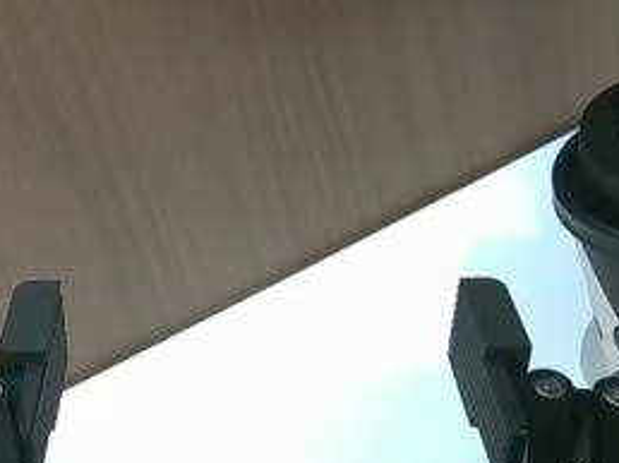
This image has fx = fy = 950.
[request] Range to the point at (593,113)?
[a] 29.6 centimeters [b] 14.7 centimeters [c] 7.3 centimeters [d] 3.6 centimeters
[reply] [a] 29.6 centimeters
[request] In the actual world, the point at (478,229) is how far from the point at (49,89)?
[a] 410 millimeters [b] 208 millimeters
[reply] [b] 208 millimeters
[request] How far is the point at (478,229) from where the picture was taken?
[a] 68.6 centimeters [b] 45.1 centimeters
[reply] [b] 45.1 centimeters
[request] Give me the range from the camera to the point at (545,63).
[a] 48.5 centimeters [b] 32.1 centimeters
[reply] [a] 48.5 centimeters
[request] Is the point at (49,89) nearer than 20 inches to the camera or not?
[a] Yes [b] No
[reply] [a] Yes
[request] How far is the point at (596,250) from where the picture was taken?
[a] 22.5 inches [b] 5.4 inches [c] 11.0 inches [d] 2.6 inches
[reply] [c] 11.0 inches
